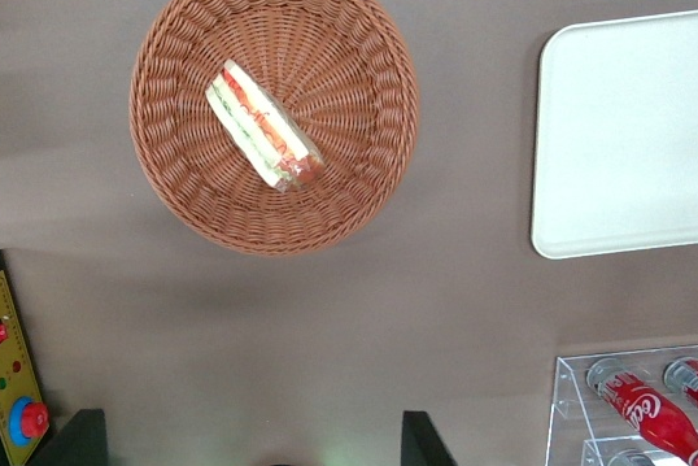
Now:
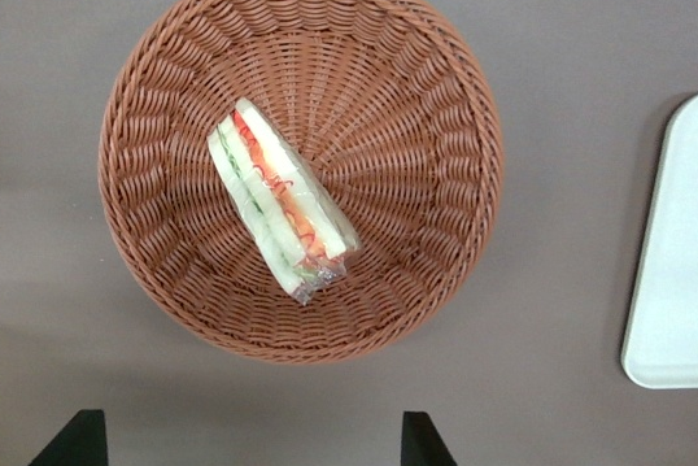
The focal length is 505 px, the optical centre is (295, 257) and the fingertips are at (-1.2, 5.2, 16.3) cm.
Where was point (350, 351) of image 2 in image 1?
[323, 241]
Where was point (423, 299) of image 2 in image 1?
[372, 197]
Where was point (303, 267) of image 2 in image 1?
[280, 167]
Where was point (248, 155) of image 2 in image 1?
[236, 98]
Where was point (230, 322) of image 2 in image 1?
[233, 229]
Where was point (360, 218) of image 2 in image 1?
[322, 143]
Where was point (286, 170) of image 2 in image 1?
[263, 105]
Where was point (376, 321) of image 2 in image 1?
[341, 218]
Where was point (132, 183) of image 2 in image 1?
[154, 129]
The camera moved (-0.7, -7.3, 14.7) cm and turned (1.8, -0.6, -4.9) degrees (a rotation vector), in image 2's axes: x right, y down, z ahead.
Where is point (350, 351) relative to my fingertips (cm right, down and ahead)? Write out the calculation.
In image 1: (323, 241)
Lens distortion: small
Corrected for the turn = (323, 241) rotated by (-1.8, 0.6, 4.9) degrees = (329, 260)
Shift in y = 260 - 351 = -91 px
Pixels from centre = 260 - 257 = 3 px
Depth = (focal length * move down - pixels from centre * move ahead) / shift = (505 * (-7.3) - 3 * 14.7) / (-91) = (-3686.5 - 44.1) / (-91) = -3730.6 / (-91) = 41.0 cm
Right of the camera = (x - centre x) * depth / focal length = (350 - 295) * 41.0 / 505 = 4.5 cm
Down from the camera = (y - centre y) * depth / focal length = (351 - 257) * 41.0 / 505 = 7.6 cm
Offset = (right, down, depth) - fingertips = (4.5, 7.6, 41.0) - (-1.2, 5.2, 16.3) = (5.7, 2.4, 24.7) cm
Would closing now pinch that exact spot? no
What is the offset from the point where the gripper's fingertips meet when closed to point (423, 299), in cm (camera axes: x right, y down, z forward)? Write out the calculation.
In image 1: (372, 197)
Lens distortion: small
Corrected for the turn = (372, 197) rotated by (-1.8, 0.6, 4.9) degrees = (381, 220)
Shift in y = 220 - 299 = -79 px
Pixels from centre = 220 - 257 = -37 px
Depth = (focal length * move down - pixels from centre * move ahead) / shift = (505 * (-7.3) - (-37) * 14.7) / (-79) = (-3686.5 - (-543.9)) / (-79) = -3142.6 / (-79) = 39.8 cm
Right of the camera = (x - centre x) * depth / focal length = (423 - 295) * 39.8 / 505 = 10.1 cm
Down from the camera = (y - centre y) * depth / focal length = (299 - 257) * 39.8 / 505 = 3.3 cm
Offset = (right, down, depth) - fingertips = (10.1, 3.3, 39.8) - (-1.2, 5.2, 16.3) = (11.3, -1.9, 23.5) cm
Would closing now pinch that exact spot? no
